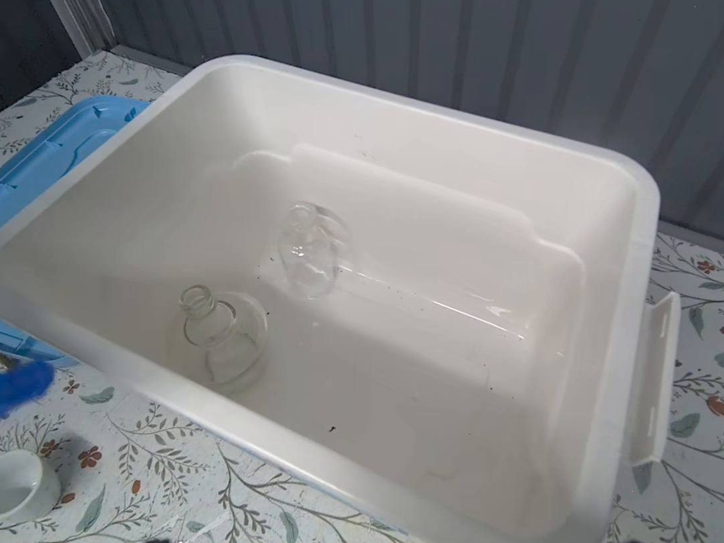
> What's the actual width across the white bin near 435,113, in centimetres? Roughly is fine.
About 32 centimetres across.
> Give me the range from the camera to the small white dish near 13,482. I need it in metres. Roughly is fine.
The camera is 0.33 metres from the small white dish near 13,482.
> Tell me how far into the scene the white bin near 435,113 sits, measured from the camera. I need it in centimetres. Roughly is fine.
Maybe 30 centimetres.
